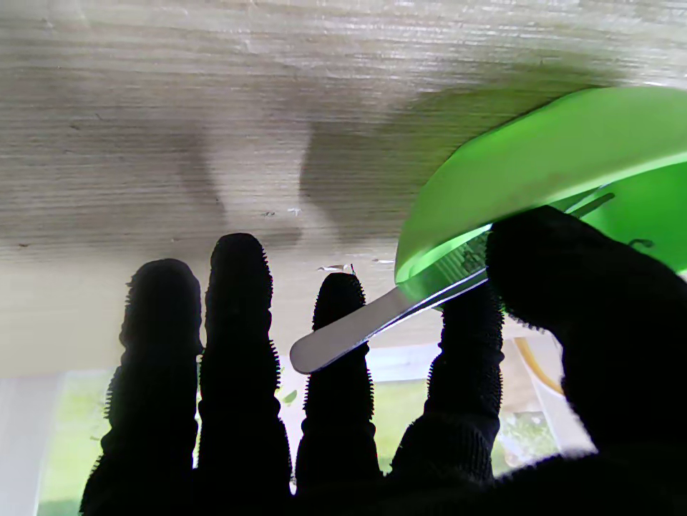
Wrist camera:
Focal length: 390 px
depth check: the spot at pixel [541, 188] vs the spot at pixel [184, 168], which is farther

The spot at pixel [184, 168] is further away.

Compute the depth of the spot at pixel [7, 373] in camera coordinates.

Its depth is about 0.368 m.

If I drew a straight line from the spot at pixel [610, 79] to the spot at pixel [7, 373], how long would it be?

The distance is about 0.500 m.

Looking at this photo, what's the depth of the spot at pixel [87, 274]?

Somewhere near 0.181 m.

